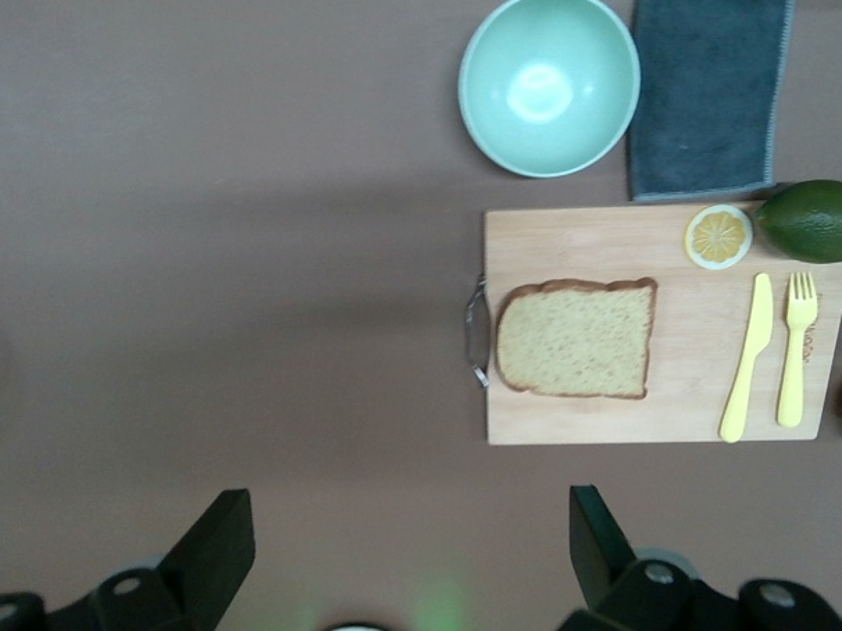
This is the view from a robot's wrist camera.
Is a rightward move of the wooden cutting board near (606, 245) required to bring it in line with the stationary gripper? Write 1 for yes and 0 for no.
0
Without touching the camera, which way should the lemon slice be moved sideways so that it's centred horizontally in the frame?
Left
